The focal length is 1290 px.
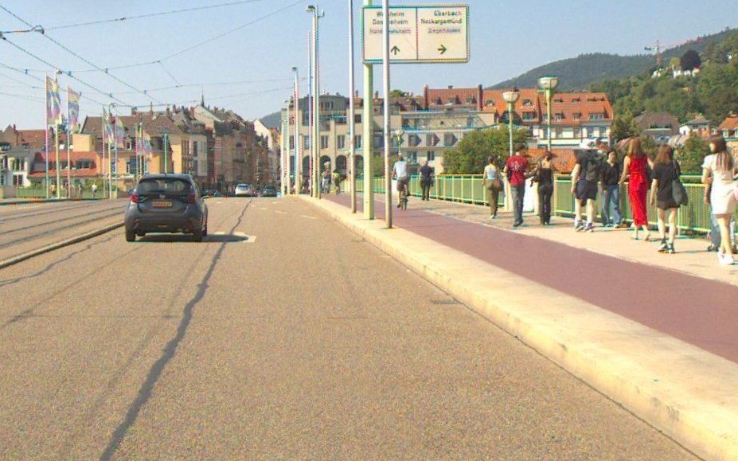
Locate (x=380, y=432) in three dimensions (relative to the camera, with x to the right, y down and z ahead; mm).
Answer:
(65, 1108, 7485)

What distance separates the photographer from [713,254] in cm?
1773

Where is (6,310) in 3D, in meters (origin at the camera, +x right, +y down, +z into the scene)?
(-3.81, 0.81, 13.39)

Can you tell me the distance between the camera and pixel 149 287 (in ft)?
52.7

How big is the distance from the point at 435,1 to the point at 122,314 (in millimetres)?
24480

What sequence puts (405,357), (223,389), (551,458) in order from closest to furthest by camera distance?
(551,458) < (223,389) < (405,357)

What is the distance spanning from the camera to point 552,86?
34.3 metres

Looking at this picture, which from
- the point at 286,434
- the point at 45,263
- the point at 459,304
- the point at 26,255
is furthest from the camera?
the point at 26,255

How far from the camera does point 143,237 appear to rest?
2789 centimetres

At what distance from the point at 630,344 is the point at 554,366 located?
62 centimetres

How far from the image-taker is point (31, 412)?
26.2ft

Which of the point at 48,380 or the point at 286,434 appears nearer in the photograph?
the point at 286,434

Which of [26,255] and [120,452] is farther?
[26,255]

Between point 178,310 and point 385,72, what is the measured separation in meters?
17.6

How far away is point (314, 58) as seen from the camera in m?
74.7

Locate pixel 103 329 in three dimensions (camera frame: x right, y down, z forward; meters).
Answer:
(-2.47, 0.88, 11.96)

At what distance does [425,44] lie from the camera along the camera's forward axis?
119ft

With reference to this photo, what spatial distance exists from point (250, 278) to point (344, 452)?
35.5ft

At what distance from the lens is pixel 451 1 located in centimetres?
3631

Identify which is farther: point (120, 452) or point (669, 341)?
point (669, 341)

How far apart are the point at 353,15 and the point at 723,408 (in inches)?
1431

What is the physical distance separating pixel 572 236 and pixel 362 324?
10.6 m

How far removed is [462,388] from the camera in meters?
9.17
